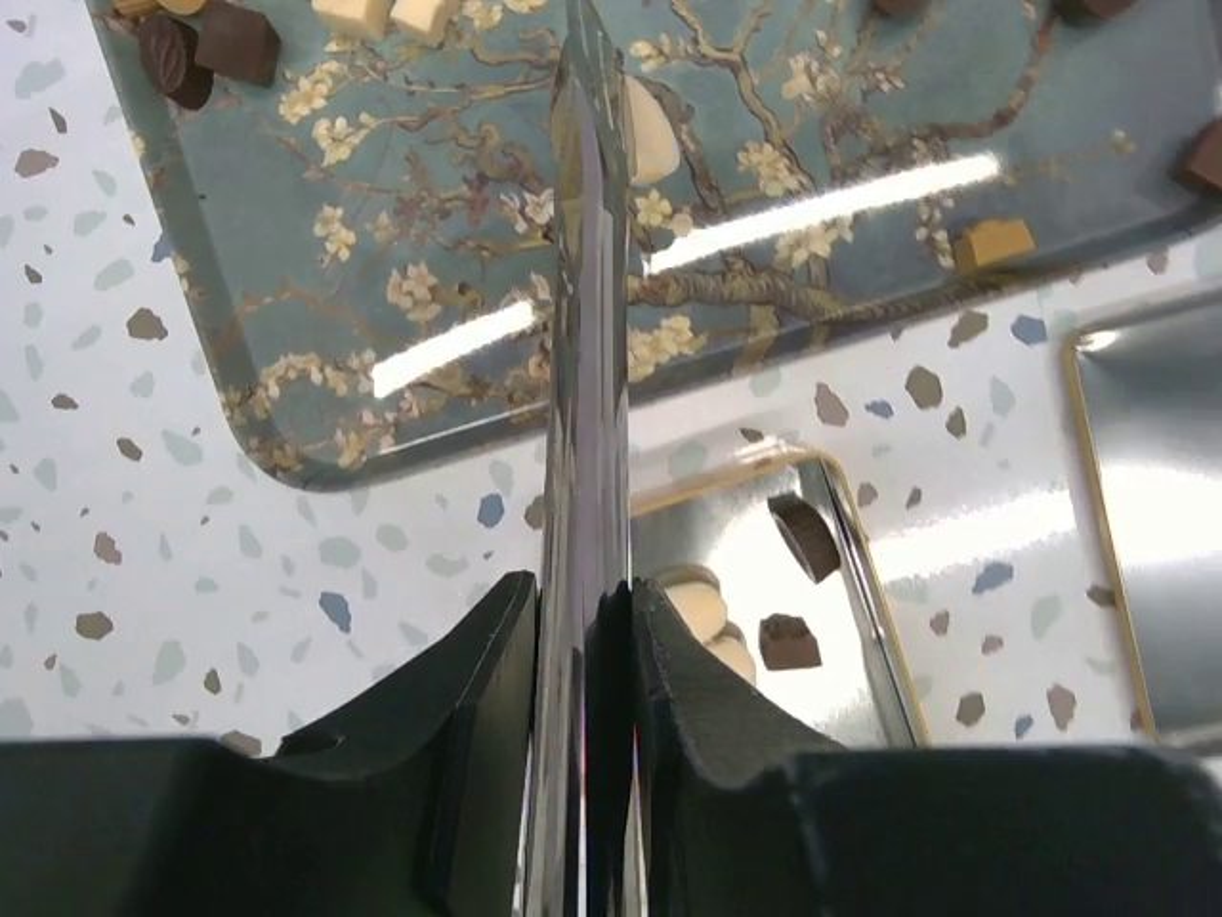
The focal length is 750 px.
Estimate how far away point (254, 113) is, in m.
0.323
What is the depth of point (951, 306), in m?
0.297
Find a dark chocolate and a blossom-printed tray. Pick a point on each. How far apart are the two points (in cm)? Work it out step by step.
Dark chocolate: at (167, 39), depth ≈ 30.9 cm
Blossom-printed tray: at (354, 209), depth ≈ 32.3 cm
Gap in the image plane ≈ 10.0 cm
Depth gap = 32.3 − 30.9 = 1.4 cm
Distance = √(gap in the image plane² + depth gap²) = √(10.0² + 1.4²) = 10.1 cm
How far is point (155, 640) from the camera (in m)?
0.357
